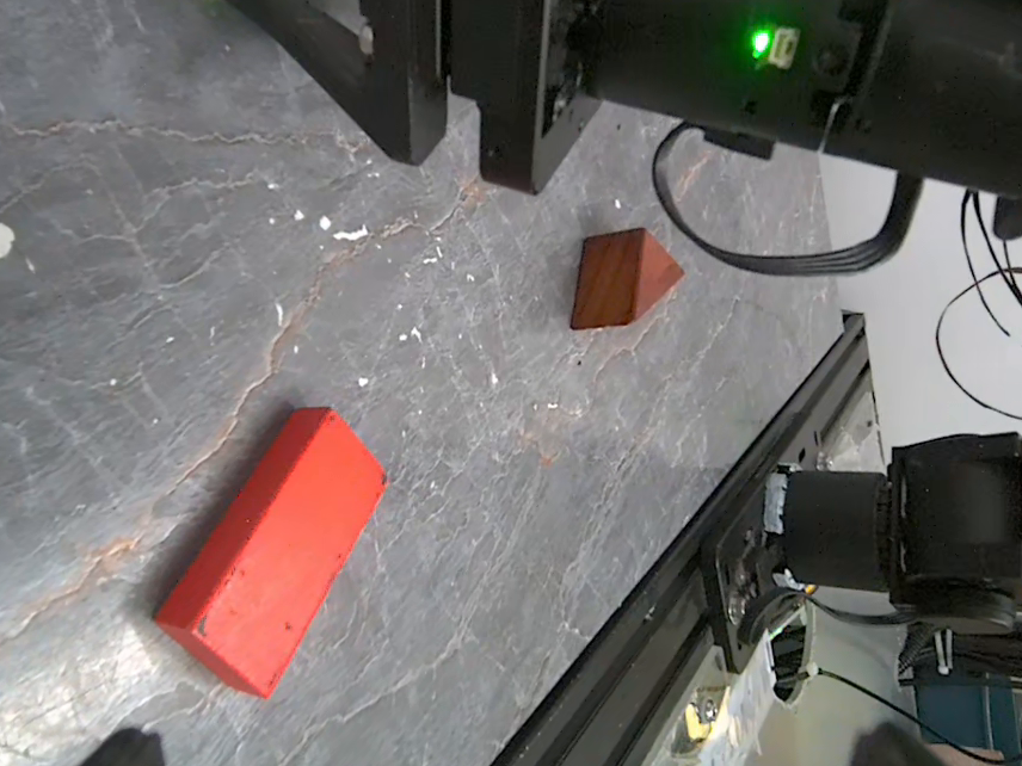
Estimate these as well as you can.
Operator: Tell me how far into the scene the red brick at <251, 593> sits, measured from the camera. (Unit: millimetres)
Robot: around 185 mm
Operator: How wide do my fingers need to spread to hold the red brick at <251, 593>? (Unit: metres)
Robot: around 0.032 m
